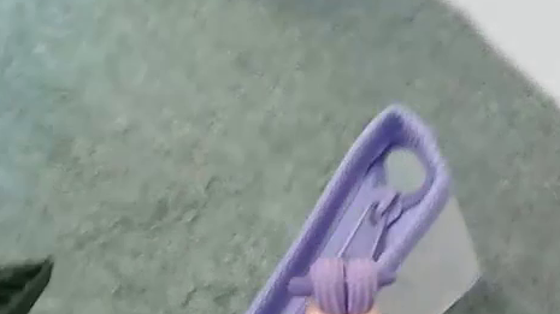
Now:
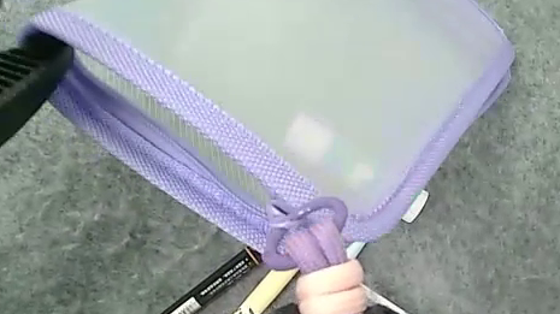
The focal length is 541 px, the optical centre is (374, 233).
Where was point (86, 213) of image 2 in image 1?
out of view
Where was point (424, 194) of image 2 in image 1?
out of view
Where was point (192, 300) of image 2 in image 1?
out of view
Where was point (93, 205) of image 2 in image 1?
out of view
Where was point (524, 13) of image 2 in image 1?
out of view
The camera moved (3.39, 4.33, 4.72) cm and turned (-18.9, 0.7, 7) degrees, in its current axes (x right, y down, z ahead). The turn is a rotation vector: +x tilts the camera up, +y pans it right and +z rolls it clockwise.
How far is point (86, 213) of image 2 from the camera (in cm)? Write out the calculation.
In image 1: out of view, so can't triangulate
Depth ≈ 27.8 cm
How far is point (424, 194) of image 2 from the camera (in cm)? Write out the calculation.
In image 1: out of view, so can't triangulate
Depth ≈ 30.7 cm
